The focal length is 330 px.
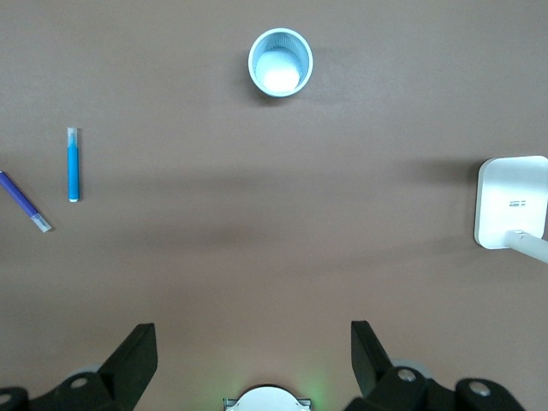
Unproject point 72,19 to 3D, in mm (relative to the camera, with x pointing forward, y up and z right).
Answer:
(530, 303, -329)

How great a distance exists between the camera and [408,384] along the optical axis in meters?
0.099

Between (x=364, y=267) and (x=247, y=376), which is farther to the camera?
(x=247, y=376)

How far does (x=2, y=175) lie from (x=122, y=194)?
0.208 meters

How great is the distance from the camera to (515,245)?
1.889 ft

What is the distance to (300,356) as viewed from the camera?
68.2 centimetres

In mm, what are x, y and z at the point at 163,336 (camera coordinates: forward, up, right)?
(671, -265, -230)

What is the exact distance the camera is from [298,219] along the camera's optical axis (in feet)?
2.006

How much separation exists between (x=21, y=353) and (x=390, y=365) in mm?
838

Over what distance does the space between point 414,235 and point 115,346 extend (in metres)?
0.639

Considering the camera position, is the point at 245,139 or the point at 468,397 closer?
the point at 468,397

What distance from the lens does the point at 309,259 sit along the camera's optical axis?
2.069ft

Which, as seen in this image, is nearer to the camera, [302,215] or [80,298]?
[302,215]

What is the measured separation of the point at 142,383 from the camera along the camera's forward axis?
0.438 ft

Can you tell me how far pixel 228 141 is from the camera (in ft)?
1.896

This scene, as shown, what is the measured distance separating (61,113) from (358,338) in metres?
0.629

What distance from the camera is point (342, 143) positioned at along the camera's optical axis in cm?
57.9

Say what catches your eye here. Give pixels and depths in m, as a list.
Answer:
- blue marker (74,164): 0.576 m
- purple marker (25,200): 0.596 m
- blue cup (279,62): 0.545 m
